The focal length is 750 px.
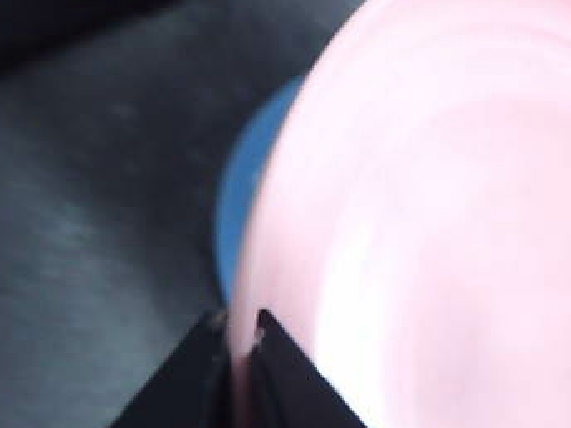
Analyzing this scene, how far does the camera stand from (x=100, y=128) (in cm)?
37.9

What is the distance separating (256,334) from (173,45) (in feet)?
1.022

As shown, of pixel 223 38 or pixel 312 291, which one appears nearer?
pixel 312 291

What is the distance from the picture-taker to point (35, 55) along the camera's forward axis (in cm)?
37.5

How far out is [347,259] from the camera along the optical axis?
179 mm

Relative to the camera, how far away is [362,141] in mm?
183

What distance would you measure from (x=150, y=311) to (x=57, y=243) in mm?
56

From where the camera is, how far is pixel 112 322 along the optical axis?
359 mm

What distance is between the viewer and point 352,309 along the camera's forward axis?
178 millimetres

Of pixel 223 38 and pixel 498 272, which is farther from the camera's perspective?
pixel 223 38

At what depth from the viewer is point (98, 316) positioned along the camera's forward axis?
0.358 meters

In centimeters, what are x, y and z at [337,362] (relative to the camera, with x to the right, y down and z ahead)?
(1.2, 3.3, 17.3)

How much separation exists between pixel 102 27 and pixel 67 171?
0.081 metres

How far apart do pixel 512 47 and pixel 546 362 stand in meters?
0.084

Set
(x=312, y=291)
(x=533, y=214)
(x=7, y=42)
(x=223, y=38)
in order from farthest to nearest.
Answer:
1. (x=223, y=38)
2. (x=7, y=42)
3. (x=533, y=214)
4. (x=312, y=291)

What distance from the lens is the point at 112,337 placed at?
1.171 feet

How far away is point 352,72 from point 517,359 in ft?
0.286

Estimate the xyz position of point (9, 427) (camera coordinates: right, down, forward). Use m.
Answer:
(-0.123, 0.094, 0.337)

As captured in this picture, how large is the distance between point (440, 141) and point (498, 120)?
0.021 meters

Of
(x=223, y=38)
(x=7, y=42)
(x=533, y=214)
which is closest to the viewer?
(x=533, y=214)

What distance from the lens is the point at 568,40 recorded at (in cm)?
21.0

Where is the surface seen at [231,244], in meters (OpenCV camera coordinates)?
(-0.025, 0.014, 0.350)

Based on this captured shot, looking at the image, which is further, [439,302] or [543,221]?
[543,221]
